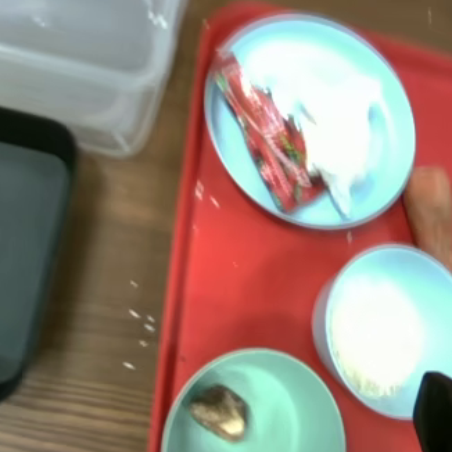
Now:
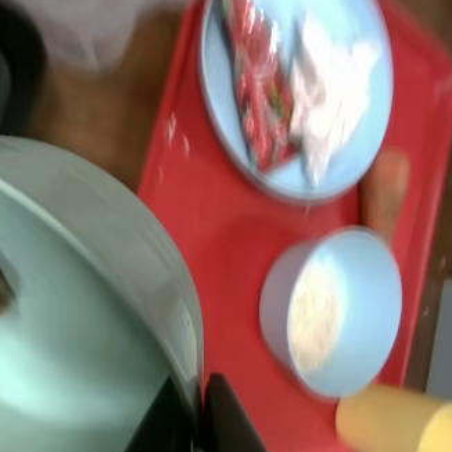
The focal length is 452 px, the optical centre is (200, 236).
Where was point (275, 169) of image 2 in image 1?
[301, 208]
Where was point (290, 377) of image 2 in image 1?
[364, 409]
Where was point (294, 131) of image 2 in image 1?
[311, 172]
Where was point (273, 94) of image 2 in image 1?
[287, 147]
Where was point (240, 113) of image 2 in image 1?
[257, 167]
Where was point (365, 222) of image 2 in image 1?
[415, 240]
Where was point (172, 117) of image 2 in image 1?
[197, 183]
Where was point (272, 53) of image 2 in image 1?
[276, 113]
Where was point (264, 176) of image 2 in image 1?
[289, 216]
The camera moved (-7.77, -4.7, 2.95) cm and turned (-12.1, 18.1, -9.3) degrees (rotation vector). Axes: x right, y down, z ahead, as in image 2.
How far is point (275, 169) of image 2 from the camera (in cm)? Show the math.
Same point in image 1: (301, 208)
Lens distortion: small
Corrected for the turn = (301, 208) rotated by (12.1, -18.1, 9.3) degrees = (169, 116)
Parallax in x = 169 − 275 = -106 px
Pixels from centre = 169 − 200 = -31 px
Depth = (focal length × move right − pixels from centre × move ahead) / parallax = (452 × (-7.77) − (-31) × 2.95) / (-106) = (-3512.04 − (-91.45)) / (-106) = -3420.59 / (-106) = 32.3 cm
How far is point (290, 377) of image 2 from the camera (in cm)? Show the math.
Same point in image 1: (364, 409)
Lens distortion: small
Corrected for the turn = (364, 409) rotated by (12.1, -18.1, 9.3) degrees = (191, 311)
Parallax in x = 191 − 290 = -99 px
Pixels from centre = 191 − 200 = -9 px
Depth = (focal length × move right − pixels from centre × move ahead) / parallax = (452 × (-7.77) − (-9) × 2.95) / (-99) = (-3512.04 − (-26.55)) / (-99) = -3485.49 / (-99) = 35.2 cm
